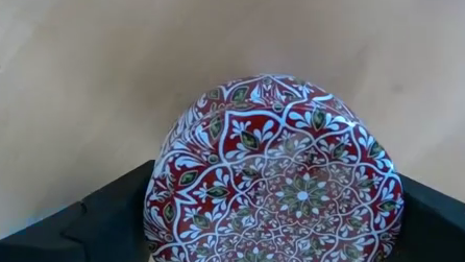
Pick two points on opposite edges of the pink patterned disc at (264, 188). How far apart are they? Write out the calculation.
True size ~ 5.8 cm
Edge pixels: (148, 188), (400, 188)
Apparent size = 400 - 148 = 252 px
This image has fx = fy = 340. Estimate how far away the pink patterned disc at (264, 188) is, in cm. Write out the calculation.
Depth = focal length * true size / apparent size = 340 * 5.8 / 252 = 7.8 cm
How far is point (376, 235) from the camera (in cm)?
8.0
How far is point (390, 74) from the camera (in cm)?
11.1
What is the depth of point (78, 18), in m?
0.100
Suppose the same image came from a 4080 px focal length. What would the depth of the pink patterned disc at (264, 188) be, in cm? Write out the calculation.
Depth = focal length * true size / apparent size = 4080 * 5.8 / 252 = 93.9 cm
